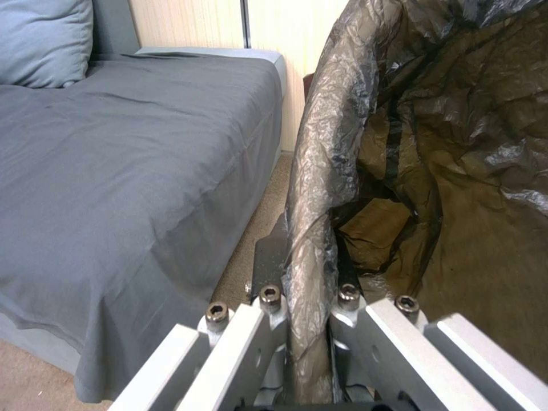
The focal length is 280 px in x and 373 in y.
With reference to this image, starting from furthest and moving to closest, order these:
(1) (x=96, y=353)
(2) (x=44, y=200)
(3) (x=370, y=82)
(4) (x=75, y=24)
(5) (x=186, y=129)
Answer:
(4) (x=75, y=24) > (5) (x=186, y=129) > (2) (x=44, y=200) > (1) (x=96, y=353) > (3) (x=370, y=82)

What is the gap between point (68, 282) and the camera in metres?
0.298

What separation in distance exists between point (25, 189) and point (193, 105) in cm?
30.1

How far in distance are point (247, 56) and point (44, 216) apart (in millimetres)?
611

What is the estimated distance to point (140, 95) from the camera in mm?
638

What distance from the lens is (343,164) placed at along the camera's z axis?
0.113 metres

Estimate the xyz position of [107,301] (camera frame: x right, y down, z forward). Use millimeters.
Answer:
(-179, 73, 300)

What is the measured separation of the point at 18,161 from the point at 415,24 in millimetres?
594

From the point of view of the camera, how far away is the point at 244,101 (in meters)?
0.607

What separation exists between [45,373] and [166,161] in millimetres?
410

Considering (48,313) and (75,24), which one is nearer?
(48,313)

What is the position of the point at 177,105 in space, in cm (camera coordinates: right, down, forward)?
(-20.0, -16.6, 58.7)

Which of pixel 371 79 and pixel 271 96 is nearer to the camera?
pixel 371 79

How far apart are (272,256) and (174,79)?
0.685 m

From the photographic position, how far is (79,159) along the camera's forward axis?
45.7 centimetres

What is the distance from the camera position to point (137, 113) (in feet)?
1.864

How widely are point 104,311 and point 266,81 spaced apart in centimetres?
55.9

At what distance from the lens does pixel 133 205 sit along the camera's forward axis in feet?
1.210

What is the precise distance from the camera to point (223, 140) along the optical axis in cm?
50.8

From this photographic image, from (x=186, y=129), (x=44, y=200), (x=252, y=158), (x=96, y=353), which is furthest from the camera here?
(x=252, y=158)

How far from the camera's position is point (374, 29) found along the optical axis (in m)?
0.121

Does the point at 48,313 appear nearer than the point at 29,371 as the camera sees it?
Yes

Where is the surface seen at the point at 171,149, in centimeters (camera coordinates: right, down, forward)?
(-16.9, -7.7, 46.4)
